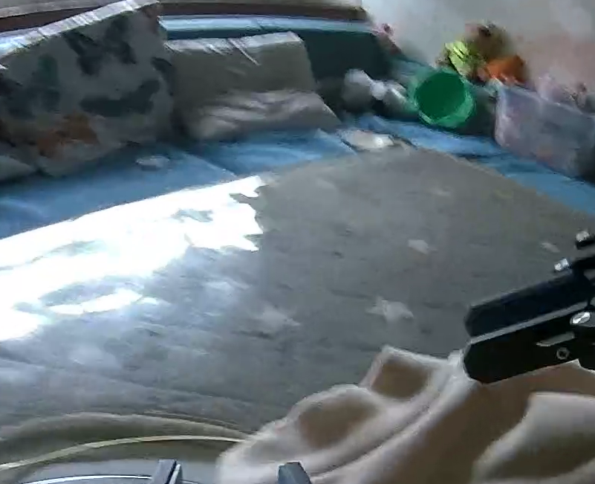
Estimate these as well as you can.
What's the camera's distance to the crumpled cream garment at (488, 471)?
0.17 metres
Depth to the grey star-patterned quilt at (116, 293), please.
0.32 metres
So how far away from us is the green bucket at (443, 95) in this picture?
2.18 metres
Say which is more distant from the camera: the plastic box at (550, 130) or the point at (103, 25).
the plastic box at (550, 130)
